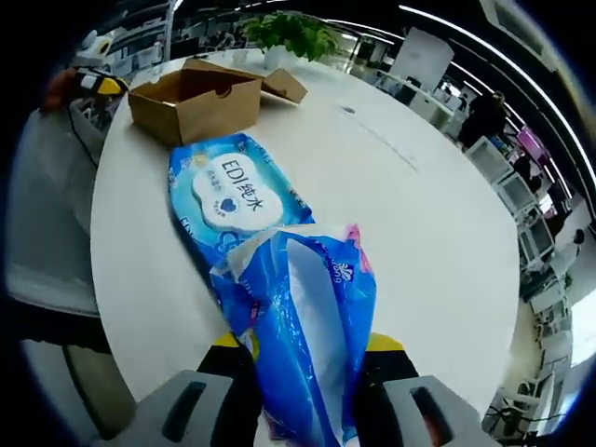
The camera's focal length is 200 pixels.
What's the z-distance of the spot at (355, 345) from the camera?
Approximately 0.070 m.
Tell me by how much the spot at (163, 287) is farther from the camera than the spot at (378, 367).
0.079 m, approximately.
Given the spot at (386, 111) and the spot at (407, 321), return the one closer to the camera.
The spot at (407, 321) is closest.
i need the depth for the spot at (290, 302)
Roughly 0.076 m.
